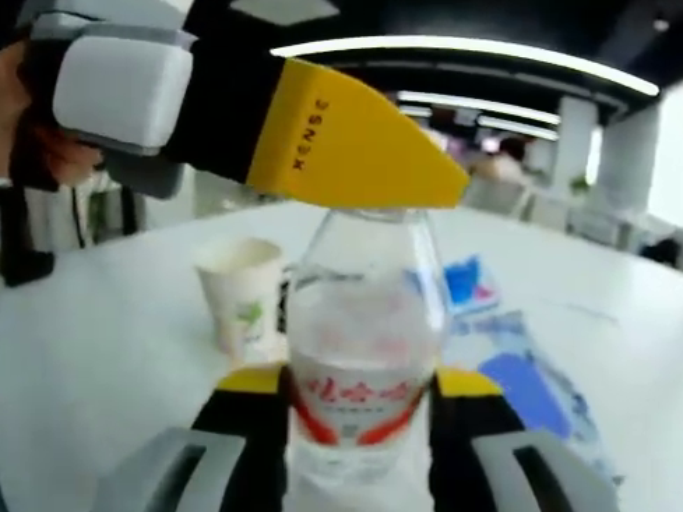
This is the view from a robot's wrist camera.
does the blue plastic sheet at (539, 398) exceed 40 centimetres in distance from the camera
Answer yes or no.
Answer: no
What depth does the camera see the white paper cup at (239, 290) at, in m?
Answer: Approximately 0.196 metres.
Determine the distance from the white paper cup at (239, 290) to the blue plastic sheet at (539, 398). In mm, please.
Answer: 241 millimetres or so.
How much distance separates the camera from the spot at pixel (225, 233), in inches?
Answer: Looks like 19.3 inches.
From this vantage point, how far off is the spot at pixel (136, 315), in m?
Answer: 0.241 metres from the camera.
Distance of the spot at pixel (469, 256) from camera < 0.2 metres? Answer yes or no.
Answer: no
